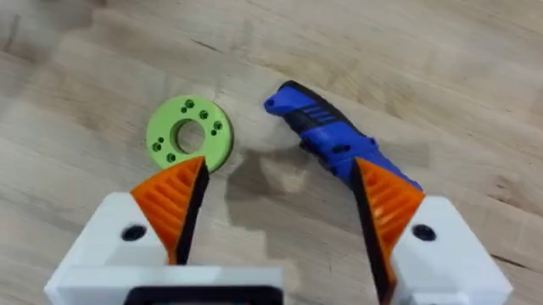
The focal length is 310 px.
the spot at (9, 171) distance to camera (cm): 35
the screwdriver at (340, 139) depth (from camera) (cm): 30
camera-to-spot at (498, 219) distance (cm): 33
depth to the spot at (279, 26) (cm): 35
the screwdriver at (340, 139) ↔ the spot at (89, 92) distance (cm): 28
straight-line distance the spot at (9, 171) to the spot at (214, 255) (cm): 25
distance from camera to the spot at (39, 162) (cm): 35
